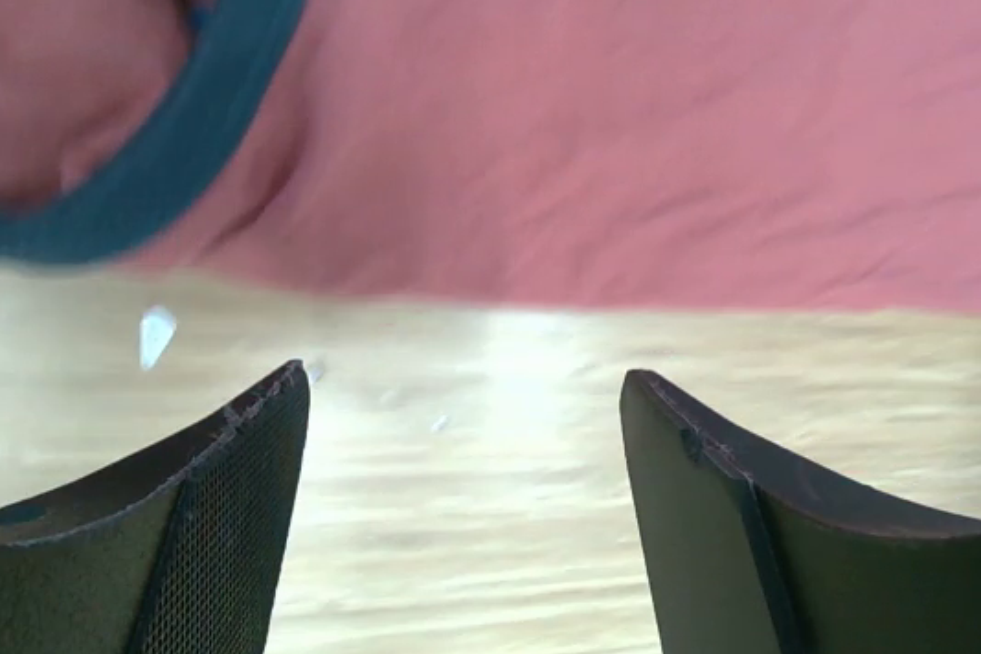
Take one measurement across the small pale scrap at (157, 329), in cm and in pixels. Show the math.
Actual size ≈ 1.5 cm
Edges: (157, 305), (157, 359)
Apparent size = 359 - 305 = 54 px
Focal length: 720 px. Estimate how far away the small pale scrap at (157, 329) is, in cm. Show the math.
Distance = focal length × actual size / apparent size = 720 × 1.5 / 54 = 20.0 cm
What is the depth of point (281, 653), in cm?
23.8
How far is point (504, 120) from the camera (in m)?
0.222
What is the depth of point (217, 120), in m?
0.191
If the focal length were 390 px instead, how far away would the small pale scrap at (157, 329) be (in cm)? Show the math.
Distance = focal length × actual size / apparent size = 390 × 1.5 / 54 = 10.8 cm
